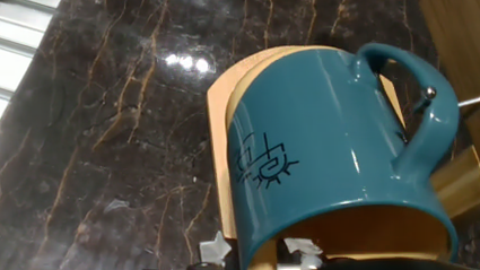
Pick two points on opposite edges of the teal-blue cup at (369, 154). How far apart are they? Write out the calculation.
Physical span ≈ 9.0 cm
Opposite edges: (229, 163), (447, 149)
Span in pixels = sqrt((447 - 229)^2 + (163 - 149)^2) = 218 px
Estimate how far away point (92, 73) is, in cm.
42.0
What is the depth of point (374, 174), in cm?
18.3
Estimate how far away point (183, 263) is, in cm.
35.7
